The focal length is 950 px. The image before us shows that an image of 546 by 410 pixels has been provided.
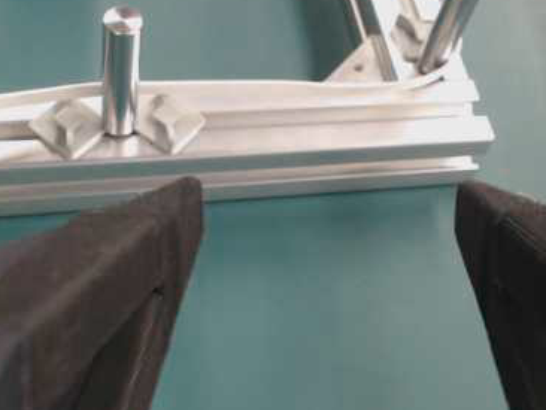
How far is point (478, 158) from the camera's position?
399 millimetres

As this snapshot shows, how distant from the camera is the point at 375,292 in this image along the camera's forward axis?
13.95 inches

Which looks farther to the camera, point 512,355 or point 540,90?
point 540,90

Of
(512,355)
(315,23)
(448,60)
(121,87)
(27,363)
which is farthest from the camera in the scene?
(315,23)

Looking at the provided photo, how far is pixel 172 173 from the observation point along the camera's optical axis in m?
0.34

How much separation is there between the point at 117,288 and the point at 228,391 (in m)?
0.21

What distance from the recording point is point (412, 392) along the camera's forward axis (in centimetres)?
33.4

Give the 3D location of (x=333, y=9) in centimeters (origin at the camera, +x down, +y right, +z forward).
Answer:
(-9.0, 2.8, 43.5)

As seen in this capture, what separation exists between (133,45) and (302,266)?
107 millimetres

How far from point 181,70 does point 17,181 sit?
0.10 m

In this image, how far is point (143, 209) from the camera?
0.14m

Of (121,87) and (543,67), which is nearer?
(121,87)

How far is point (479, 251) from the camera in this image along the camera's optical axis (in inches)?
5.90

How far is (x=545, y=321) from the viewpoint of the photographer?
11.7cm

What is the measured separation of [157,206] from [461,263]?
24.3 centimetres

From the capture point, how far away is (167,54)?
40.3 cm

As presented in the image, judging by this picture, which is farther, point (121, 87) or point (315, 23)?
point (315, 23)

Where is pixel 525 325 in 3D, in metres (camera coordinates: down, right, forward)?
(0.017, 0.036, 0.137)

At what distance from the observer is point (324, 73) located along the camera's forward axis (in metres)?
0.41

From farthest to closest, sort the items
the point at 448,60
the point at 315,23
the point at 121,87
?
the point at 315,23, the point at 448,60, the point at 121,87

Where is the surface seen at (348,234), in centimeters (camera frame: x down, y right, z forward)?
(1.2, 2.9, 36.7)

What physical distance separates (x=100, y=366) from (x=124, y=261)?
22mm

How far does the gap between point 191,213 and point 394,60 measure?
0.24 m
